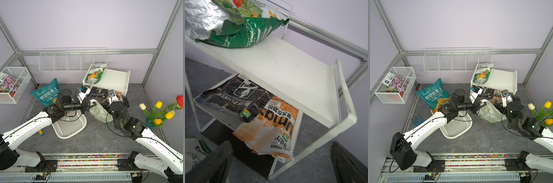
Input: wrist cam says up or down from the tool axis for the crinkled silver-and-green foil bag at pixel (204, 19)?
A. down
B. up
Output: B
Input: Where's the crinkled silver-and-green foil bag at pixel (204, 19) relative to the claw, left or right?
A. left
B. right
Output: A
Input: How far ahead of the fingertips, in the direction they point, is the crinkled silver-and-green foil bag at pixel (204, 19)?
A. 88 mm
B. 149 mm
Output: A
